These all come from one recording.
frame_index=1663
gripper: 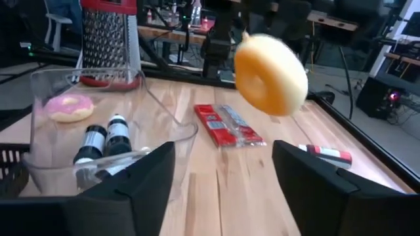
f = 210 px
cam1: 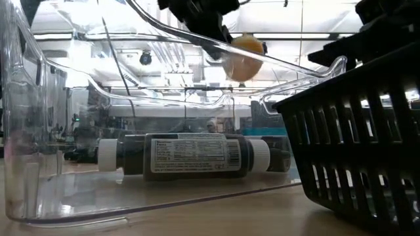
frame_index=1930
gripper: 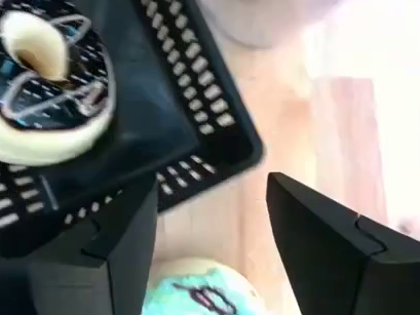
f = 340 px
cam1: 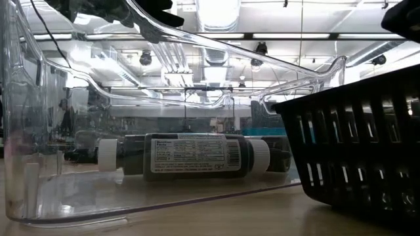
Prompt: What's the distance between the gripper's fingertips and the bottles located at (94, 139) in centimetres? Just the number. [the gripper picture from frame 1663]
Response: 27.4

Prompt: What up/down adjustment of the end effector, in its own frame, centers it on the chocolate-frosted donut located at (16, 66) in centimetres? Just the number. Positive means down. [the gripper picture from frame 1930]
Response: -3.6

